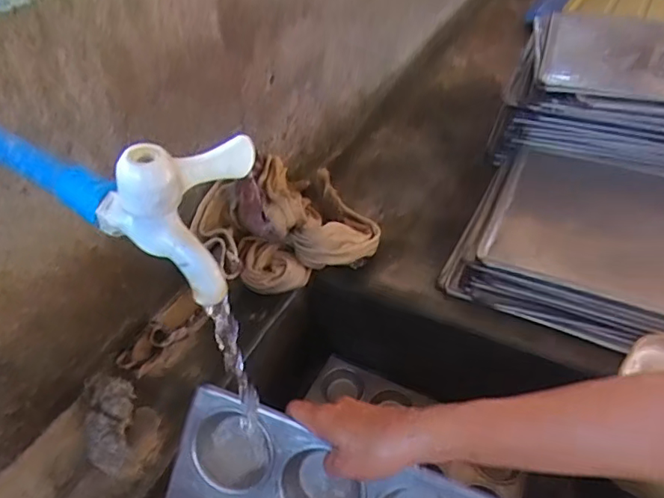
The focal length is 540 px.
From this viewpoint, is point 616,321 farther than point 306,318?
No

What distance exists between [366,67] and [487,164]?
318 mm

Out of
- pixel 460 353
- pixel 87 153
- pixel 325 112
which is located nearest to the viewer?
pixel 87 153

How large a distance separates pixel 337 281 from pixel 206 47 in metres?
0.334

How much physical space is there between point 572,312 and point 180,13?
0.567m

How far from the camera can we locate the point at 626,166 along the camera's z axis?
85.4 centimetres

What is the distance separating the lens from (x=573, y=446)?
371mm

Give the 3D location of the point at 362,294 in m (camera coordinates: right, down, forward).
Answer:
(0.041, 0.062, 0.726)

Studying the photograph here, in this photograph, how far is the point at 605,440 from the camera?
36.5cm

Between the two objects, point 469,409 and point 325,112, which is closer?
point 469,409

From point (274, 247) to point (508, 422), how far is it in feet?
1.388

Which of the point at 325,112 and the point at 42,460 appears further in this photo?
the point at 325,112

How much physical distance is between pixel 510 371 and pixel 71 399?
52.4 centimetres

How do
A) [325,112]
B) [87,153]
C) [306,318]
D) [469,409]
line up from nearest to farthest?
[469,409] → [87,153] → [306,318] → [325,112]

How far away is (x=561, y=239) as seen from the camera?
84.7 cm

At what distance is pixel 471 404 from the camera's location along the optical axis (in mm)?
390

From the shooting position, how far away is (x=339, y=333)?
79.0 centimetres

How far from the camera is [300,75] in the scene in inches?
33.81

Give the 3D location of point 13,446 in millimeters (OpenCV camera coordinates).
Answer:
(-321, 199, 545)

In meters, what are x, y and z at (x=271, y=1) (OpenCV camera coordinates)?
(-0.081, -0.331, 0.722)

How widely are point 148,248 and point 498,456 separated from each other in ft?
0.915

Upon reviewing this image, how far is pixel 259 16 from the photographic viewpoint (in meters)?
0.716

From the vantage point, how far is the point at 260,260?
0.703m
